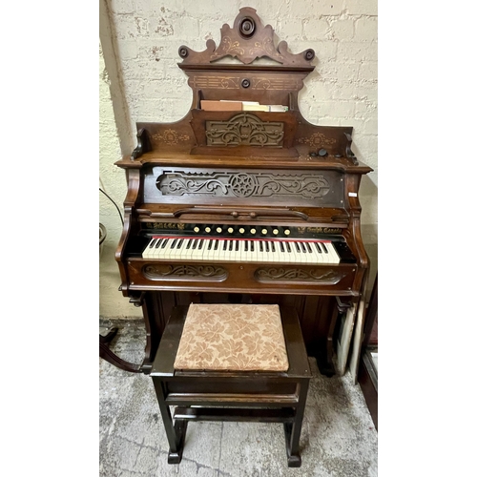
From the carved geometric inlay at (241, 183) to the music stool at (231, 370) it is 0.76 meters.
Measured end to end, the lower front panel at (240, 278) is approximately 0.93 meters.
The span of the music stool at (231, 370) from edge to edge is 0.59 meters.
